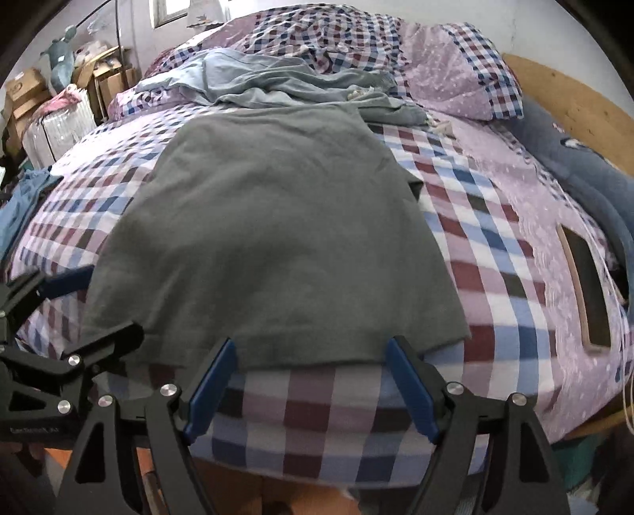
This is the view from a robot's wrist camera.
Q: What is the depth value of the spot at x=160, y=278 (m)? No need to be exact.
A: The camera is 0.13 m from the spot at x=160, y=278.
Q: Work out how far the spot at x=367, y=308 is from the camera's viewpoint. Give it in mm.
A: 123 mm or so.
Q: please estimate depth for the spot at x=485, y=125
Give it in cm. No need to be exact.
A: It's 49 cm away.
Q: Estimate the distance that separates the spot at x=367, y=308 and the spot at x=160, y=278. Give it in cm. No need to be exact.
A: Just about 12 cm.
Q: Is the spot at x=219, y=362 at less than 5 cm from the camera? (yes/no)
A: No.
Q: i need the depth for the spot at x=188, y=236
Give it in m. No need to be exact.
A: Looks like 0.14 m.
